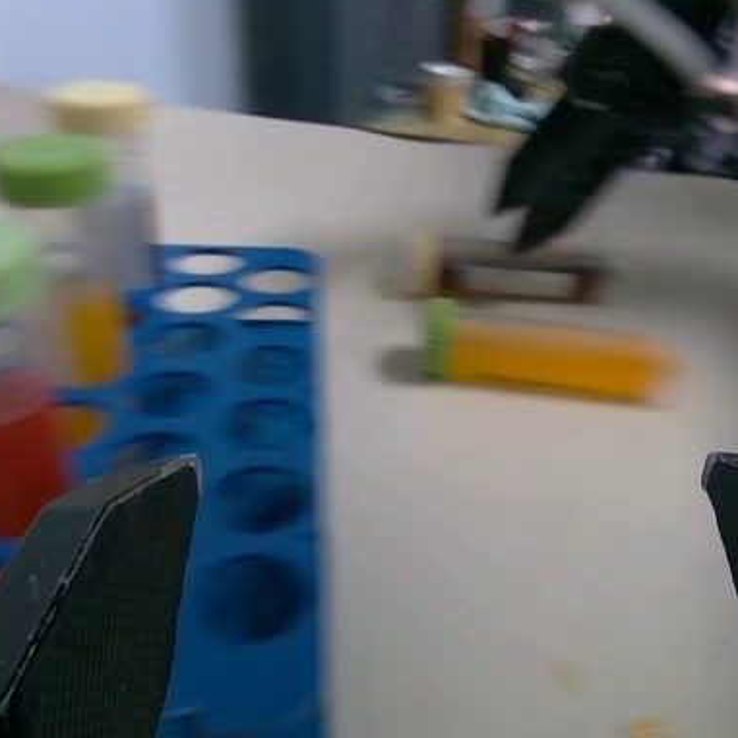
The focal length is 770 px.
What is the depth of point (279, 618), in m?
0.194
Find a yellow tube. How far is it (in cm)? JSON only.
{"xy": [469, 349], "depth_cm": 33.6}
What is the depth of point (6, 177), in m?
0.217
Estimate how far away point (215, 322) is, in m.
0.297
